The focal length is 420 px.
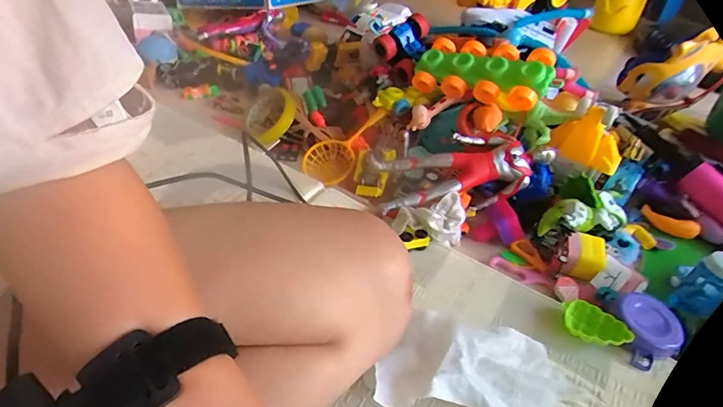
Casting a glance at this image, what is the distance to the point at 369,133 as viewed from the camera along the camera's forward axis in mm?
684

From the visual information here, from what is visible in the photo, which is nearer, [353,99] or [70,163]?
[70,163]

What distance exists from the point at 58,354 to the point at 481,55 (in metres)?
0.574

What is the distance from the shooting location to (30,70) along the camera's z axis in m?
0.180

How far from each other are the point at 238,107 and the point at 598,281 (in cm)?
60.5

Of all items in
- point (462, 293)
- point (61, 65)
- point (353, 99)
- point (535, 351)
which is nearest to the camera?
point (61, 65)

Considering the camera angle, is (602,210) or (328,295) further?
(602,210)

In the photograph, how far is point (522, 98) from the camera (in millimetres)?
552

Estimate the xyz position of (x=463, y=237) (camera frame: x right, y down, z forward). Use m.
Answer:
(0.134, 0.045, 0.555)

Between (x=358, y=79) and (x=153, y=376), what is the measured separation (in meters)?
0.619

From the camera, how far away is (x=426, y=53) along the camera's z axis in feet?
2.080

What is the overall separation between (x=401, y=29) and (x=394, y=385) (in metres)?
0.523

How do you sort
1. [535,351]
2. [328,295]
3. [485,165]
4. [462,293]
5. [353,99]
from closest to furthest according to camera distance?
[328,295], [535,351], [462,293], [485,165], [353,99]

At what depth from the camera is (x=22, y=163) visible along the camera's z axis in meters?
0.192

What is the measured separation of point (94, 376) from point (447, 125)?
52.5 cm

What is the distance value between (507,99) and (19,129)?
0.531 m

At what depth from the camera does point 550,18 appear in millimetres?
772

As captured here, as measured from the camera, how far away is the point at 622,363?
16.26 inches

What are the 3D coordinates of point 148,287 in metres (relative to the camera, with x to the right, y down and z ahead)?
(-0.101, 0.040, 0.200)

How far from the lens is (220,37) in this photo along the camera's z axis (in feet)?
2.795

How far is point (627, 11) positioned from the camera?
121.8 cm

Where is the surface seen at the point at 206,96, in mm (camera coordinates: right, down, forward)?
(-281, -194, 767)

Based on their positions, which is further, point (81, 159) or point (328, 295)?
point (328, 295)
